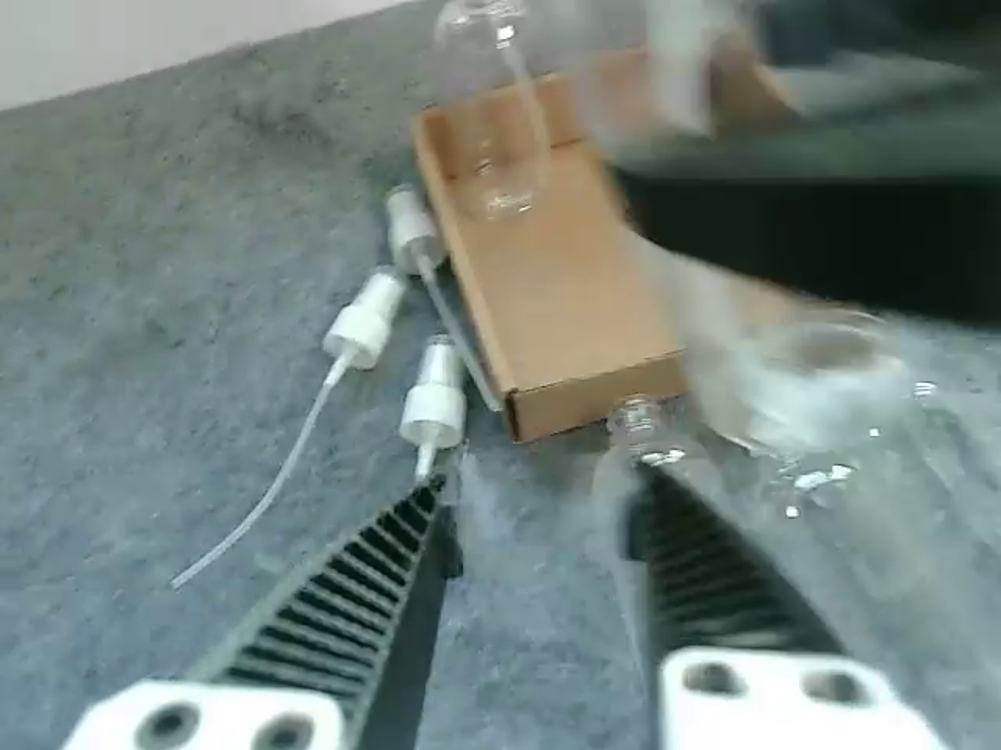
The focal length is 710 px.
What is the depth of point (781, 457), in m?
0.263
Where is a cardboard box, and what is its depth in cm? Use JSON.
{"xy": [574, 332], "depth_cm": 29.6}
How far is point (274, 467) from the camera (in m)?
0.280
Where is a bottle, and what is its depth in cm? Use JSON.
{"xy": [498, 128], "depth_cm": 32.4}
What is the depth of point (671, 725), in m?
0.071
